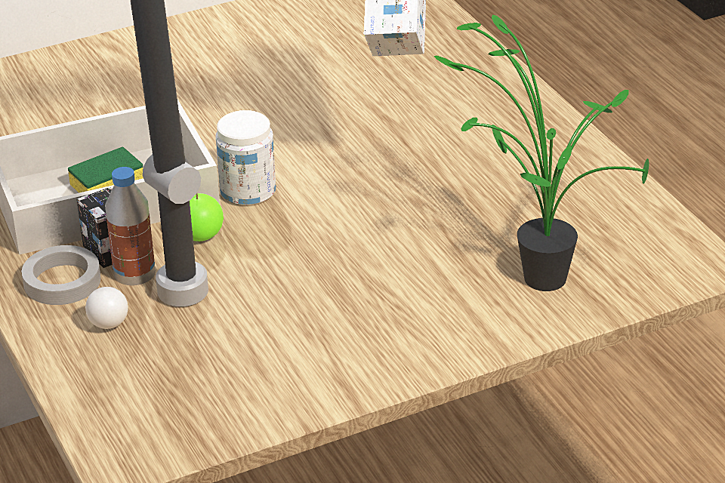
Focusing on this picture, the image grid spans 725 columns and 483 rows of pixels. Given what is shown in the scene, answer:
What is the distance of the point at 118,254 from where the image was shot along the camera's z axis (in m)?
2.547

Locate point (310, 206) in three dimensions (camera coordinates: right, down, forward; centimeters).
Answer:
(-7.7, -5.2, 272.1)

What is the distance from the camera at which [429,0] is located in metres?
3.221

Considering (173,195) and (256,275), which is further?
(256,275)

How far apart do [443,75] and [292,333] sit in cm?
70.1

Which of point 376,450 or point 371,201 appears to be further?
point 376,450

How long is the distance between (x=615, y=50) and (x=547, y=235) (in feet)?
7.129

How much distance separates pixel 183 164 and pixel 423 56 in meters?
0.757

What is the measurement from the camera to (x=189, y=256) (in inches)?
98.54

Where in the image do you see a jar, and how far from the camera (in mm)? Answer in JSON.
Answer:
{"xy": [245, 158], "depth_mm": 2670}

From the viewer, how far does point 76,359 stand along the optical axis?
244.5cm

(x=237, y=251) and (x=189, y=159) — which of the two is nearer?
(x=237, y=251)

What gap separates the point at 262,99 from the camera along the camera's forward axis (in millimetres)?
2967

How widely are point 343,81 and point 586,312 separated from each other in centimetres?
70.1

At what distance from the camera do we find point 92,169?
275.0cm

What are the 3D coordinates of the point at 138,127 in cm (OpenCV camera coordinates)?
(-34.1, -17.3, 282.3)

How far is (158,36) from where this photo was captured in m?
2.294

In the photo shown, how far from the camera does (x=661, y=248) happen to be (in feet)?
8.587
